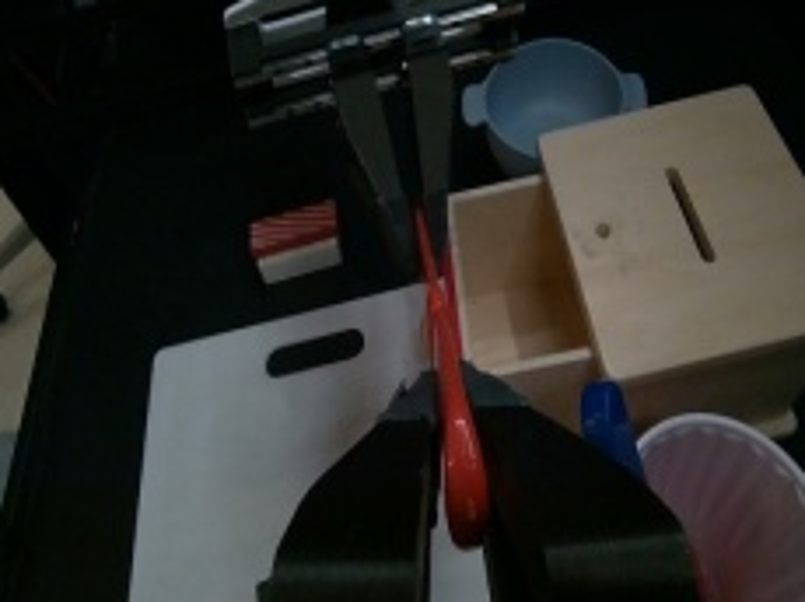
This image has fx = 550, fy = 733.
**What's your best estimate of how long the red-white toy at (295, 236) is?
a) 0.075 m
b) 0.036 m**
a)

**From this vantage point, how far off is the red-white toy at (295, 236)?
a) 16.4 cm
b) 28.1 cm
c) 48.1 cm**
c)

